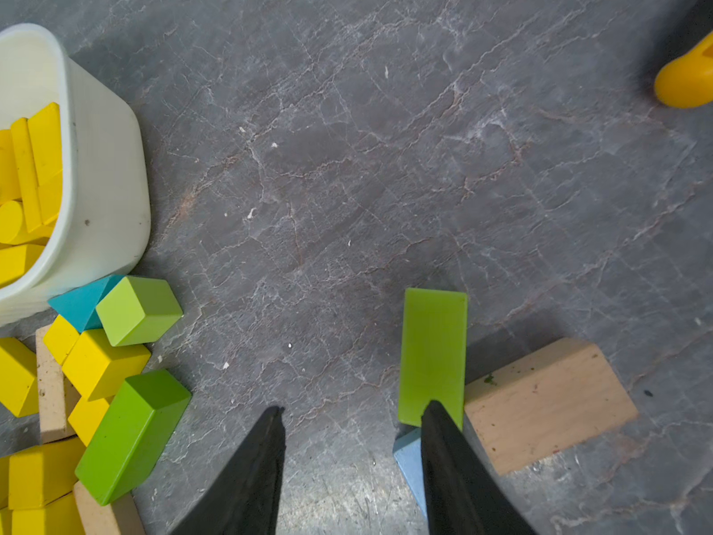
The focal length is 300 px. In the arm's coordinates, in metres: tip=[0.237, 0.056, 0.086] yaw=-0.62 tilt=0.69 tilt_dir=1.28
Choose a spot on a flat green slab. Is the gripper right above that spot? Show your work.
Flat green slab: at (433, 353)
Spot straight below the gripper: (386, 381)
Offset right in the image ≈ 0.027 m
Offset up in the image ≈ 0.018 m
Image right, in the arm's axes = (cos(yaw), sin(yaw)) = (cos(-0.62), sin(-0.62)) = (0.814, -0.581)
Image up, in the arm's axes = (-sin(yaw), cos(yaw)) = (0.581, 0.814)
Move = offset right * image right + offset up * image up = 0.027 * (0.814, -0.581) + 0.018 * (0.581, 0.814) = (0.032, -0.001) m
Goal = tip + move = (0.237, 0.056) + (0.032, -0.001) = (0.269, 0.055) m
Distance to move = sqrt(0.032^2 + (-0.001)^2) = 0.032 m
Lined up (within 0.02 m)? 0.032 >= 0.02, so no
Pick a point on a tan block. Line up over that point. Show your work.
Tan block: at (544, 402)
Spot straight below the gripper: (386, 381)
Offset right in the image ≈ 0.070 m
Offset up in the image ≈ 0.001 m
Image right, in the arm's axes = (cos(yaw), sin(yaw)) = (cos(-0.62), sin(-0.62)) = (0.814, -0.581)
Image up, in the arm's axes = (-sin(yaw), cos(yaw)) = (0.581, 0.814)
Move = offset right * image right + offset up * image up = 0.070 * (0.814, -0.581) + 0.001 * (0.581, 0.814) = (0.058, -0.040) m
Goal = tip + move = (0.237, 0.056) + (0.058, -0.040) = (0.295, 0.016) m
Distance to move = sqrt(0.058^2 + (-0.040)^2) = 0.070 m
Lined up to begin with (within 0.02 m)? 0.070 >= 0.02, so no
